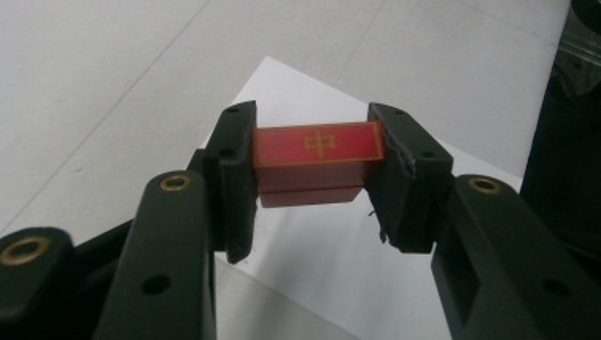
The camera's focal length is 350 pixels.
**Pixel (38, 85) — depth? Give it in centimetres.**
I'd say 17 centimetres.

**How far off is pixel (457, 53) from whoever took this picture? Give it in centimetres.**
Roughly 21 centimetres from the viewpoint.

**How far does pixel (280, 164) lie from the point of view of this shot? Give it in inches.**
About 3 inches.

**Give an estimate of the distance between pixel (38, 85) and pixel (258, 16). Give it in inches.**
It's about 5 inches.

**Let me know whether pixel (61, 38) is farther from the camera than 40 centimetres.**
no

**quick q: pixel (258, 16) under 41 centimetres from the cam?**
yes

